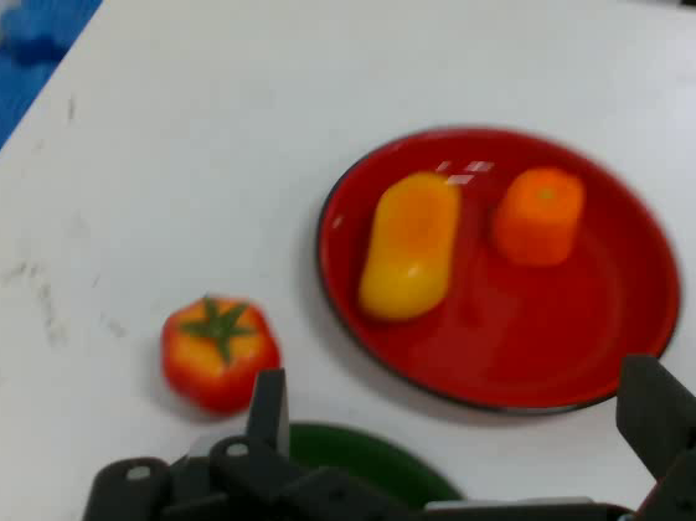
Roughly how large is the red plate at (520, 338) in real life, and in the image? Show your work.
True size ≈ 24.4 cm
Edge pixels: (317, 254), (678, 284)
Size in the image = sqrt((678 - 317)^2 + (284 - 254)^2) = 362 px
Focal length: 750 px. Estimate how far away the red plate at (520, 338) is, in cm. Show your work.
Depth = focal length * true size / size in the image = 750 * 24.4 / 362 = 50.6 cm
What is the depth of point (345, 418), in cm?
47.2
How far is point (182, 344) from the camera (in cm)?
42.0
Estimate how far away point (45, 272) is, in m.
0.524
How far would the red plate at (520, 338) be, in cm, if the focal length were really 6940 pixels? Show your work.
Depth = focal length * true size / size in the image = 6940 * 24.4 / 362 = 467.8 cm
